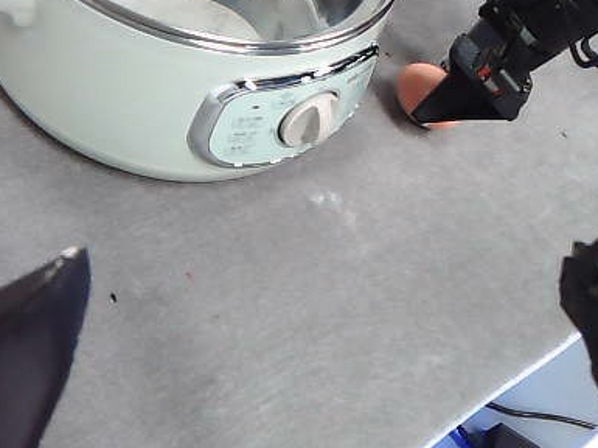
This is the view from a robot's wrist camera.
To push the round knob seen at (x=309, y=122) toward the egg seen at (x=420, y=78), should I put my hand on the right or left side of the round knob, as seen from the camera? Answer: Left
Which way, left or right, should the view swing so the shot moves off the round knob and onto the egg seen at (x=420, y=78)? Answer: Right
